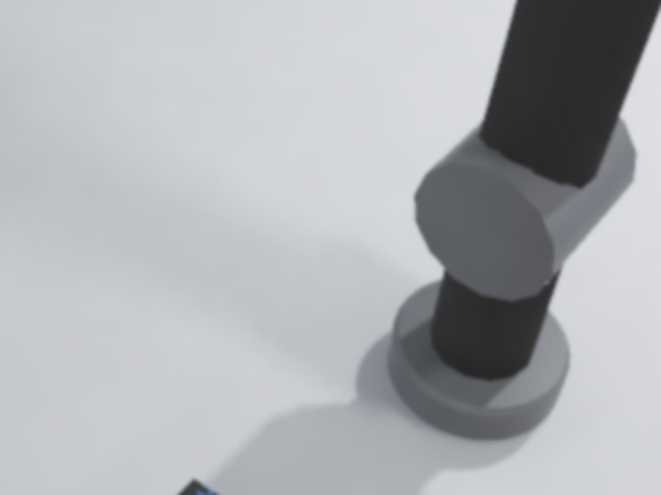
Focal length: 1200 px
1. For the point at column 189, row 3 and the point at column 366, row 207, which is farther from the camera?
the point at column 189, row 3
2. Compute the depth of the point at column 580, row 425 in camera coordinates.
~0.797 meters
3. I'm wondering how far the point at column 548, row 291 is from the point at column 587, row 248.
~0.199 meters
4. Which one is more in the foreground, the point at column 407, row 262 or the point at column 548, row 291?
the point at column 548, row 291
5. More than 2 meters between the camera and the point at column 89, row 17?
no
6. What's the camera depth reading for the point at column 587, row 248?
~0.911 meters
